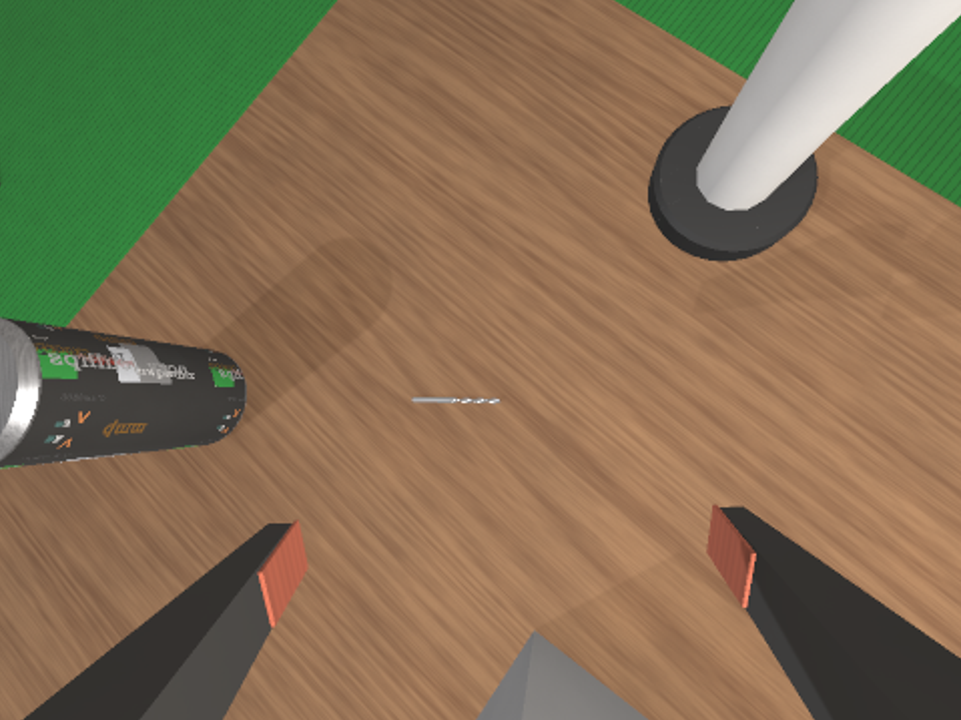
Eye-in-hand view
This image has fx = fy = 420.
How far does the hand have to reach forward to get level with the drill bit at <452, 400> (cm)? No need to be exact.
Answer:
Estimated 16 cm.
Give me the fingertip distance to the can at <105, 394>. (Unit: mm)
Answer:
Around 212 mm, I'd say.
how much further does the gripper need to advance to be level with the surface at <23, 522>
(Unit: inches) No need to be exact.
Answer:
Approx. 7 in.
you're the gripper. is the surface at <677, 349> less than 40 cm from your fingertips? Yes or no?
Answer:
yes
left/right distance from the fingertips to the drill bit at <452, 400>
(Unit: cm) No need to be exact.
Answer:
It's 3 cm to the left.
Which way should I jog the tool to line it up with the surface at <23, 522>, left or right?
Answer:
Left, no doubt.
